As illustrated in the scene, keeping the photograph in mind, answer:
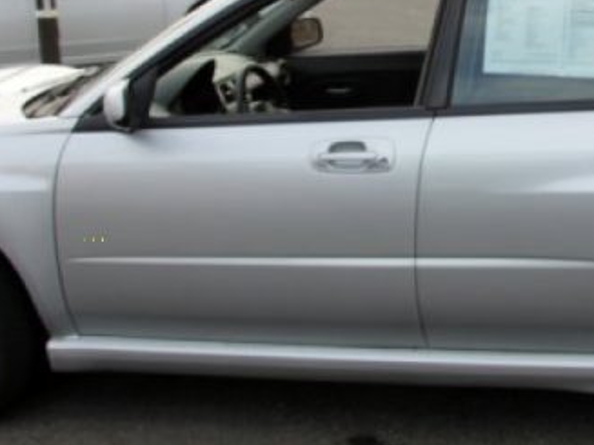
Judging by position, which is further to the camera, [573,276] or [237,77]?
[237,77]

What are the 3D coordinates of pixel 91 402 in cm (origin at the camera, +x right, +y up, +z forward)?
(-72, -63, 460)

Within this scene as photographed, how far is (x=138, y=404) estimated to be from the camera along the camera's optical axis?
4.57 meters

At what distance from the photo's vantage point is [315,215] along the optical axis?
153 inches

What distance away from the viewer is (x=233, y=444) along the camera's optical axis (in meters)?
4.17

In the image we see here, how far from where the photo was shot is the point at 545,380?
380cm

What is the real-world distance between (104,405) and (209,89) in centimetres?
117

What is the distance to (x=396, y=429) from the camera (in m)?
4.18

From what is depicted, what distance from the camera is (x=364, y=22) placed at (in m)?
5.17

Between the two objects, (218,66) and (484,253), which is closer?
(484,253)

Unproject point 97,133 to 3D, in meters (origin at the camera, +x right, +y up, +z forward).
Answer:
(-0.64, 0.29, 4.16)

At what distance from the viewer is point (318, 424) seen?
427 centimetres

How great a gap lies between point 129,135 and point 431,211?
103 centimetres

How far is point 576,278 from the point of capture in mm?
3683

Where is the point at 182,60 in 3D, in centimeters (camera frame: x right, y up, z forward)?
(-37, 53, 419)

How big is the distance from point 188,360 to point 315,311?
0.47 m

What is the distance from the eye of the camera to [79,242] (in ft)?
13.6

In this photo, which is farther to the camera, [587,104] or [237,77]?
[237,77]

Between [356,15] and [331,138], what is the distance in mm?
1267

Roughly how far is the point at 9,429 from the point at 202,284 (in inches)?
35.5

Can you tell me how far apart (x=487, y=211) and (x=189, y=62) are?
121cm
